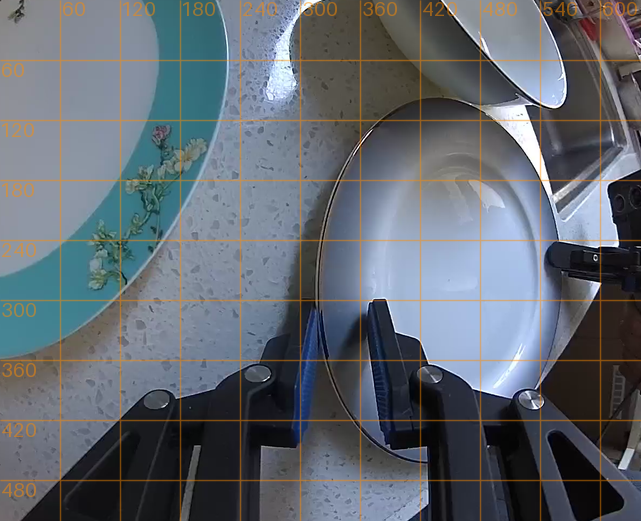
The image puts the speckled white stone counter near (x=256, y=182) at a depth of 164 mm.
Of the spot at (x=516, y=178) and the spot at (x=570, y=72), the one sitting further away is the spot at (x=570, y=72).
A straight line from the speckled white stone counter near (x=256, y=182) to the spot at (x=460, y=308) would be 142 mm long.
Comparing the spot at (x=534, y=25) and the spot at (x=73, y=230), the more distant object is the spot at (x=534, y=25).
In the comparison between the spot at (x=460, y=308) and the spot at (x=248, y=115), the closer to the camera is the spot at (x=248, y=115).
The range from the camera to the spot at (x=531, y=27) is 202 mm.
